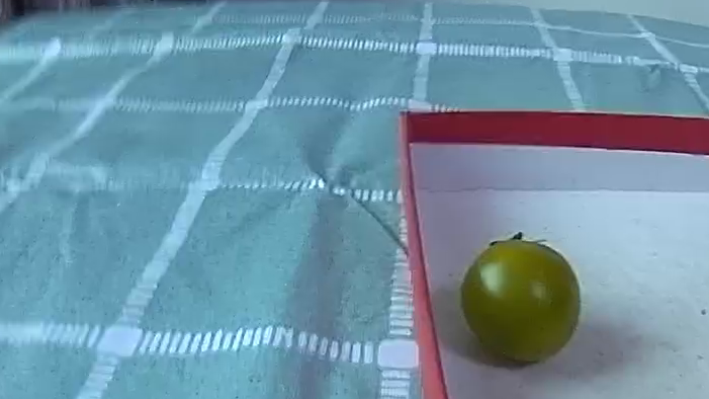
Prompt: To slip past the green tomato at (x=520, y=291) without contact, should the gripper travel along the left or right part of the frame?
Response: left

Prompt: Bucketing x into two bins where bin 0 is the right half, which does the green tomato at (x=520, y=291) fall in, column 0 or column 1?
Response: column 0

